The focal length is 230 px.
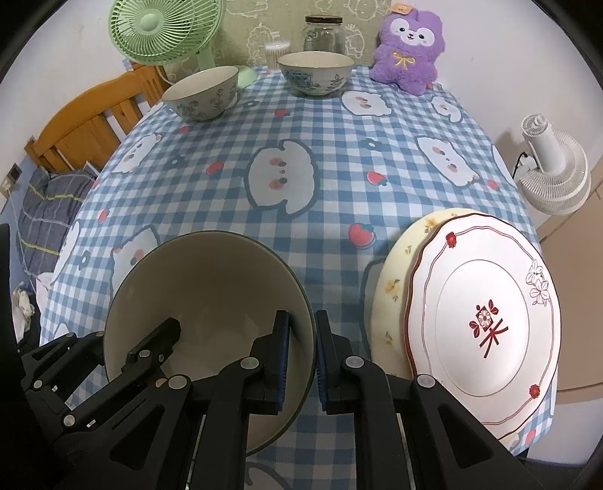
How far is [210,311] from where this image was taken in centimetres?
15.5

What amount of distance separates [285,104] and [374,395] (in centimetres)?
38.2

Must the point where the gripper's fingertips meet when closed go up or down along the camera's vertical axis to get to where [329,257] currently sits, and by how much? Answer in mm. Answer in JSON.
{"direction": "up", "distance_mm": 38}

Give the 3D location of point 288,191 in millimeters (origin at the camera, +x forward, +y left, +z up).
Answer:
(226, 11, 67)

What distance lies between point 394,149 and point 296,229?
0.173m

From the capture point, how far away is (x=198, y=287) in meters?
0.148

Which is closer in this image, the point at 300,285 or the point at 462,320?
the point at 300,285

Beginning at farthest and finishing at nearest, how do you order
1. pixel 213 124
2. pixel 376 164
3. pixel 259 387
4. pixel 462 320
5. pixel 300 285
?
1. pixel 213 124
2. pixel 376 164
3. pixel 462 320
4. pixel 300 285
5. pixel 259 387

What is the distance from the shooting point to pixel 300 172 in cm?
23.8

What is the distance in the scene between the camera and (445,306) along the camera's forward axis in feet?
0.472

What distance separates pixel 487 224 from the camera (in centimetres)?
14.5

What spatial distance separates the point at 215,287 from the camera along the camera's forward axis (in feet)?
0.491

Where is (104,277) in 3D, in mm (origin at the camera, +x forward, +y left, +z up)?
(195, 223, -22)

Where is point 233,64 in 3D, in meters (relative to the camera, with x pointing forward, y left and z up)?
(0.400, 0.161, 0.473)

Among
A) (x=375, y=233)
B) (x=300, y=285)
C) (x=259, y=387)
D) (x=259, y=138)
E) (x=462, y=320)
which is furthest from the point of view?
(x=259, y=138)

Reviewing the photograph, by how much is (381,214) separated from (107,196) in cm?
37.2

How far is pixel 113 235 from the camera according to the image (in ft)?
0.717

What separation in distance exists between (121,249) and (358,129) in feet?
1.100

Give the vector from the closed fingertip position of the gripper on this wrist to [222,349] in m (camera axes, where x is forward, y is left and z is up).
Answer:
(0.022, 0.056, -0.028)

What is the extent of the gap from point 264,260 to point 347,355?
6.6 centimetres

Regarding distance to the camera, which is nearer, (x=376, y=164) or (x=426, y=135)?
(x=376, y=164)

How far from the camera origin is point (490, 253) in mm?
149

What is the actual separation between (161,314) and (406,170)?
28.2 cm

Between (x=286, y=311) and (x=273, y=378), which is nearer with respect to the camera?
(x=273, y=378)

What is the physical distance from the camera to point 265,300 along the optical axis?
0.137 m

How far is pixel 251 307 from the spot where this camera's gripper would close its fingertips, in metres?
0.038

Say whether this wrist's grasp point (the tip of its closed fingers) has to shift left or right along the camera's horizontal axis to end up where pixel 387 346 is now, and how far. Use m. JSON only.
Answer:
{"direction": "right", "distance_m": 0.050}
